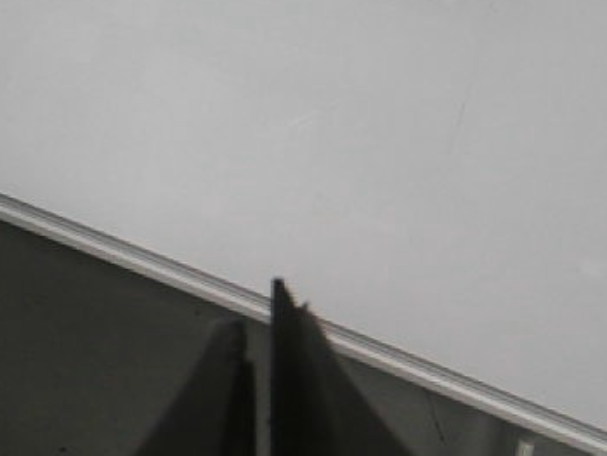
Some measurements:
### Is the surface at (x=127, y=338) out past 870 millimeters from the camera? Return a boolean.
True

### What's the depth to the surface at (x=96, y=432)? Measure in millimeters. Roughly is fine.
Roughly 1102 millimeters from the viewpoint.

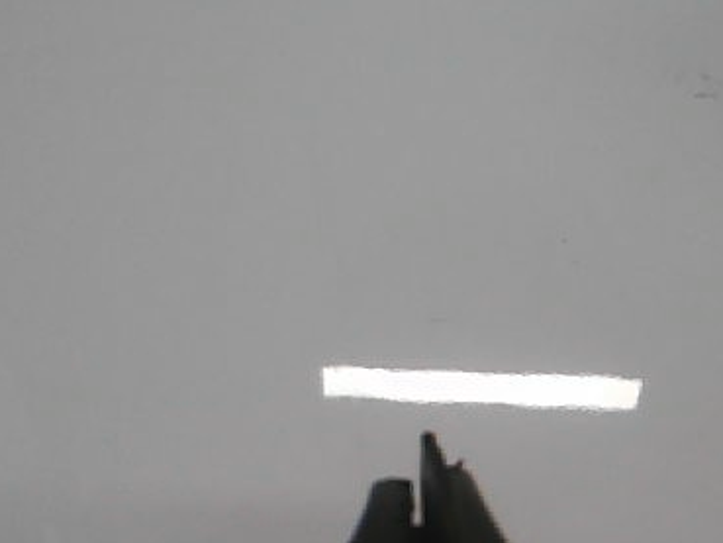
### Is the surface at (x=10, y=367) out past 700 millimeters from the camera? Return a boolean.
False

### What's the depth to the surface at (x=383, y=102)? Measure in millimeters. Roughly is fine.
Roughly 350 millimeters from the viewpoint.

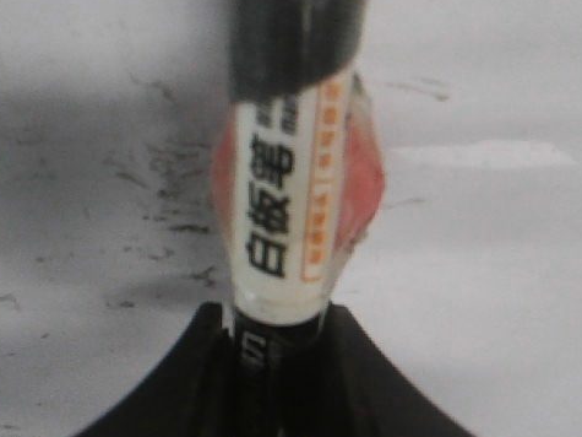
### Is the surface at (x=291, y=432) out past 270 millimeters from the camera? Return a boolean.
False

### What's the depth to the surface at (x=417, y=162)? Measure in millimeters. Roughly is fine.
Roughly 116 millimeters from the viewpoint.

